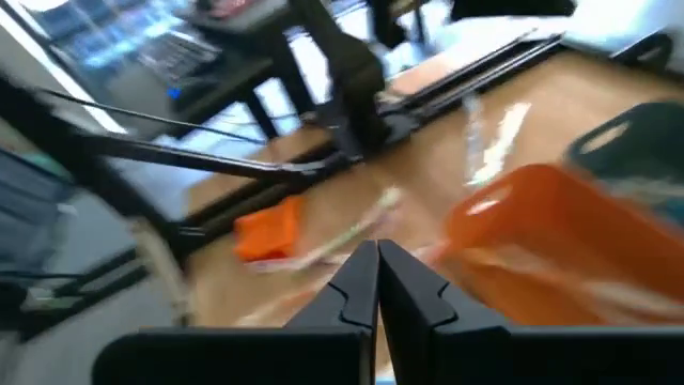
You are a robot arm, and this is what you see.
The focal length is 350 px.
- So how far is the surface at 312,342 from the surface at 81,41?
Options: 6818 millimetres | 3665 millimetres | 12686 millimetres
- 3665 millimetres
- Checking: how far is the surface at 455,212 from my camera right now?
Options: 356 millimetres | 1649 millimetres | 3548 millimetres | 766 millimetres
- 356 millimetres
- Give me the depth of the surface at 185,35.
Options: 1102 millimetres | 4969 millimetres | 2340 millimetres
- 1102 millimetres
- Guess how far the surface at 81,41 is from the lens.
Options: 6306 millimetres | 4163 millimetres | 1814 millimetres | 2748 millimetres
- 2748 millimetres
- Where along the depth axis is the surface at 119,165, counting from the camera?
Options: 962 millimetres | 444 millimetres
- 444 millimetres
